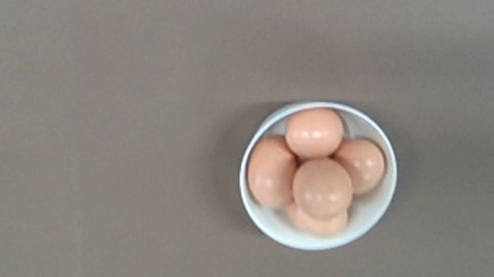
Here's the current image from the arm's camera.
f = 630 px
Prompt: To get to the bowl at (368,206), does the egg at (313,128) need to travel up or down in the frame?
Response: down

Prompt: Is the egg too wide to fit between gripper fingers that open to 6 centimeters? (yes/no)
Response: no

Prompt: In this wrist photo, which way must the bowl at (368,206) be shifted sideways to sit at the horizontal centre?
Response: left

